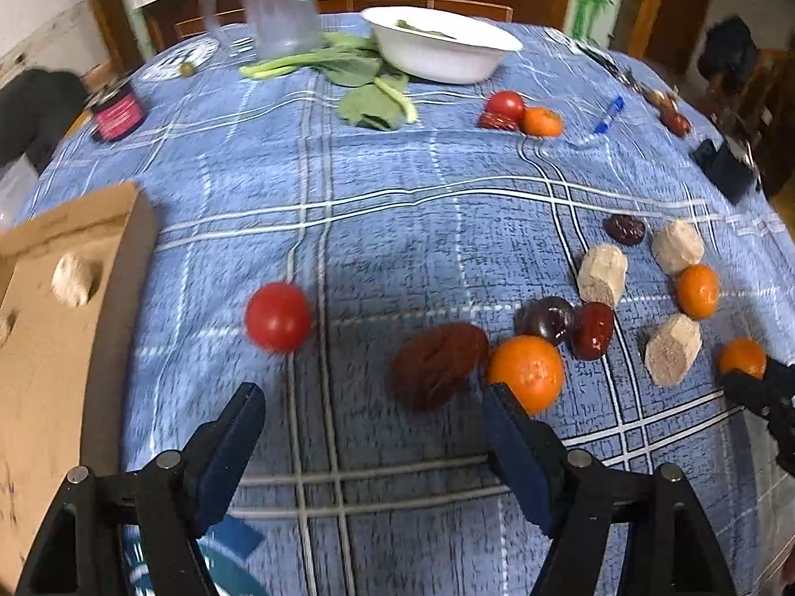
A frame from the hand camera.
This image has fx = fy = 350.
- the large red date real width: 2.6 cm
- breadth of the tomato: 2.9 cm
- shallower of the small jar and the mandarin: The mandarin
